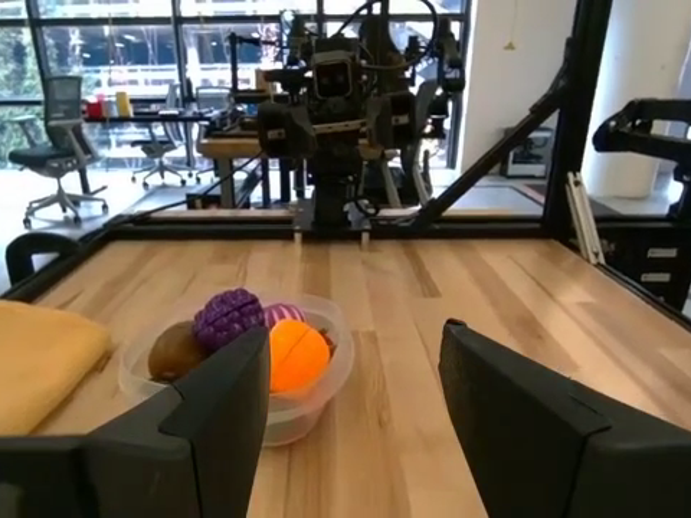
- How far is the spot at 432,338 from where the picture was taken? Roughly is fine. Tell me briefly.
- Approximately 474 millimetres.
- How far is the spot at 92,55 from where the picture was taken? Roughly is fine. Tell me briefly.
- Approximately 4149 millimetres.
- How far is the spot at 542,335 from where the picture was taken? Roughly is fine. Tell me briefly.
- Approximately 484 millimetres.
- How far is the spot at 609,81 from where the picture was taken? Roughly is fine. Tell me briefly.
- Approximately 3939 millimetres.
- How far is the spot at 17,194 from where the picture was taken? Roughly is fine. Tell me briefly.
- Approximately 4232 millimetres.
